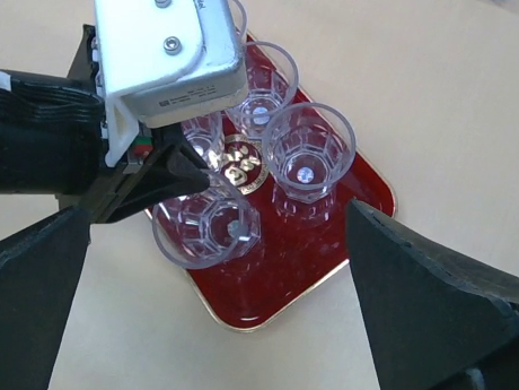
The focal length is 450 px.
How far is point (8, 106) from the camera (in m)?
0.179
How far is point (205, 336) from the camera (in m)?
0.341
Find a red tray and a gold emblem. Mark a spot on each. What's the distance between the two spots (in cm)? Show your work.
Red tray: pixel (300, 251), depth ≈ 35.1 cm
Gold emblem: pixel (245, 170), depth ≈ 38.1 cm
Offset across the image ≈ 7.6 cm
Depth offset = 38.1 - 35.1 = 3.0 cm
Straight-line distance = √(offset across the image² + depth offset²) = √(7.6² + 3.0²) = 8.2 cm
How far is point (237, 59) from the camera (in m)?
0.146
